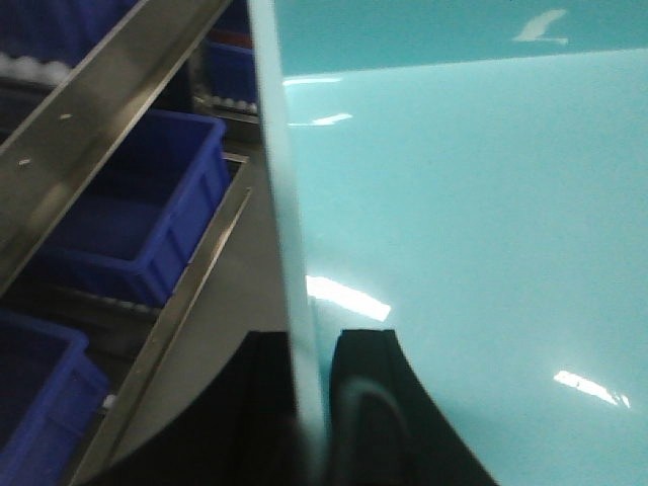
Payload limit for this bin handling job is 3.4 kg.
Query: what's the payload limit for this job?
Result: The payload limit is 3.4 kg.
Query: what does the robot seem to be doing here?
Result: It seems to be gripping, or about to grip, the wall of a pale teal bin.
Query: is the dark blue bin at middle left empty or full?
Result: Looks empty
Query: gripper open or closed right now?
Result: It looks mostly closed, with only a narrow gap between the dark fingertips.
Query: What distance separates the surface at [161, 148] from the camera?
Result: Around 1070 millimetres.
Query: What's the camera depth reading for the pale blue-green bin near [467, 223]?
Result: It's roughly 196 millimetres from the lens.
